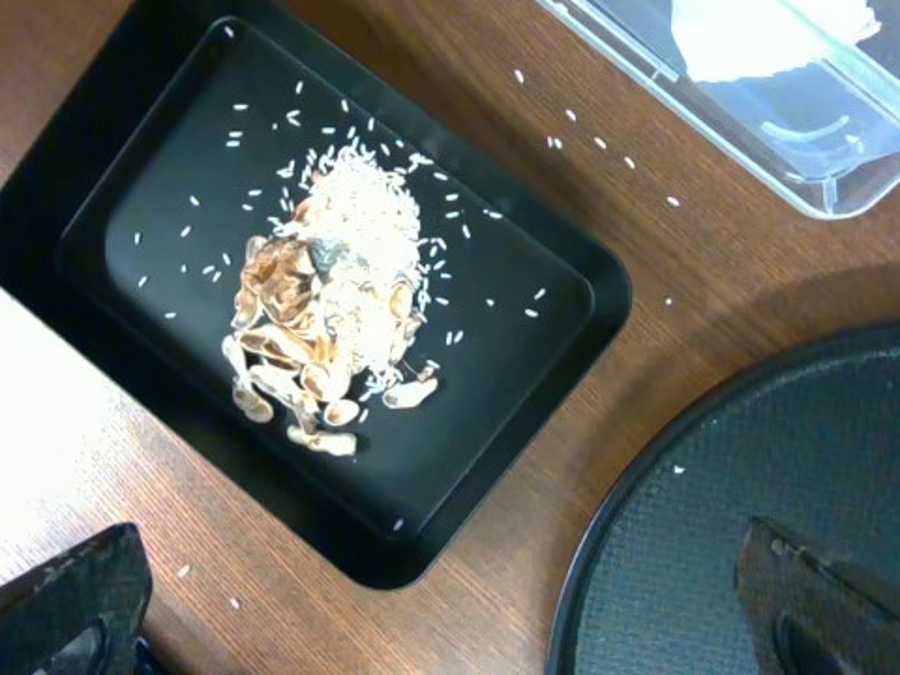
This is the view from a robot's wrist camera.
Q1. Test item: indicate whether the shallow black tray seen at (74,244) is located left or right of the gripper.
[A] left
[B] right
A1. [A] left

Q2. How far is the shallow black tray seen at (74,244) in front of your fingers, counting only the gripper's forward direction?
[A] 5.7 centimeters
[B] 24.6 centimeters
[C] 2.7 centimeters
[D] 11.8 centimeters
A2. [B] 24.6 centimeters

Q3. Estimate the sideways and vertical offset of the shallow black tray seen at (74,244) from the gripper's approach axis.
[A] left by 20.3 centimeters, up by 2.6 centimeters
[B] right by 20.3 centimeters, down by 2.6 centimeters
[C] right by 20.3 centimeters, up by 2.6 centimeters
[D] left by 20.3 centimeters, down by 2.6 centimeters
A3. [D] left by 20.3 centimeters, down by 2.6 centimeters

